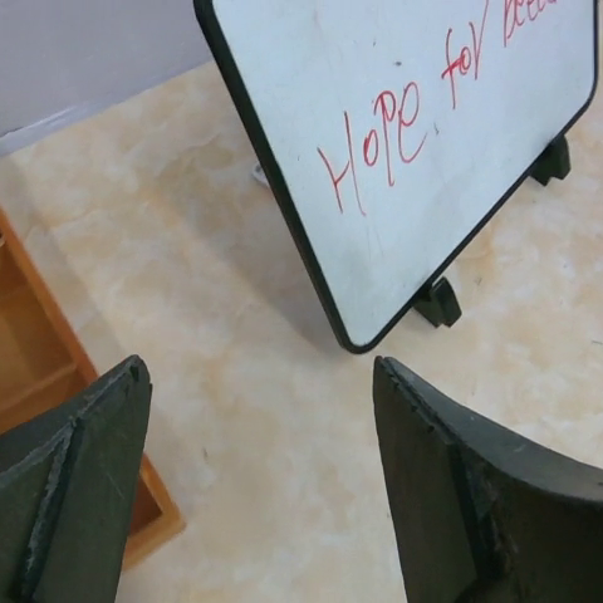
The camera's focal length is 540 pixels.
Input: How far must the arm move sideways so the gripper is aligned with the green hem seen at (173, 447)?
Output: No green hem in view
Input: At which pixel can you see a whiteboard, and how far away, in centimeters?
Output: (422, 140), 28.4 centimetres
